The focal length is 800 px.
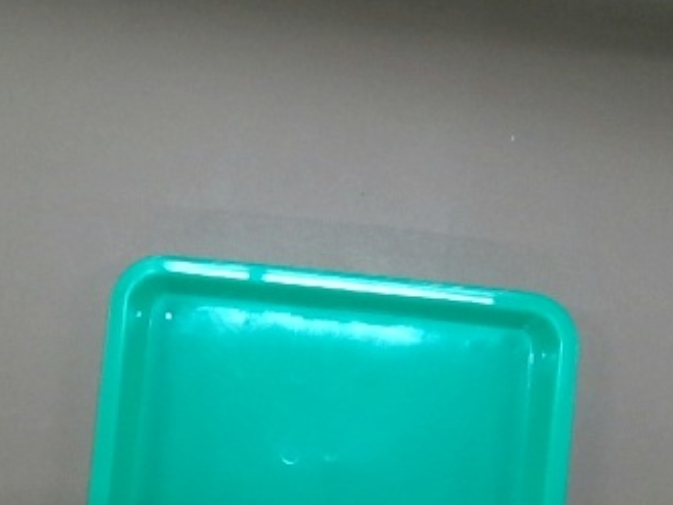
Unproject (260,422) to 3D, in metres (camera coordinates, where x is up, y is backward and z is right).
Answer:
(-0.125, -0.573, -0.056)

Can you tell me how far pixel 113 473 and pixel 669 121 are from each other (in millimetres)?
488

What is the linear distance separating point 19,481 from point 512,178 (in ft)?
1.41

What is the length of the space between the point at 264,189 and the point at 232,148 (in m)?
0.04

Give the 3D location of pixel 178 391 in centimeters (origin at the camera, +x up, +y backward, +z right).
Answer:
(-10.2, -57.3, -11.6)

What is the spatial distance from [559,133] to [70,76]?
0.37 metres

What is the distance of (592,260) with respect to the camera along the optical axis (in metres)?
0.60

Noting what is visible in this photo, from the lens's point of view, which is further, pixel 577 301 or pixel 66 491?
pixel 577 301

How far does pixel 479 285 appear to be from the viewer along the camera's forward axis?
1.955ft

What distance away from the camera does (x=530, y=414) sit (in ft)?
1.90

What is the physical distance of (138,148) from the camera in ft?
1.97

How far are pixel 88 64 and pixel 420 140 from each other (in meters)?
0.25

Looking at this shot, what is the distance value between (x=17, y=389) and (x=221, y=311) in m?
0.16

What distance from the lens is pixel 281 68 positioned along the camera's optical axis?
613 mm

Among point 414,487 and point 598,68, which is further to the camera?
point 598,68

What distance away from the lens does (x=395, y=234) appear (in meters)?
0.60

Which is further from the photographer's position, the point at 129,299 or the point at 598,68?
the point at 598,68

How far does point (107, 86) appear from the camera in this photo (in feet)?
1.98

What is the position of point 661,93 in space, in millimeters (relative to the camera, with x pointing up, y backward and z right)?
(119, -625, 247)

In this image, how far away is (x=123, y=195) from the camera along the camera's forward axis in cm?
59.3

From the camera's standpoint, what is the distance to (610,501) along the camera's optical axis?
576 millimetres
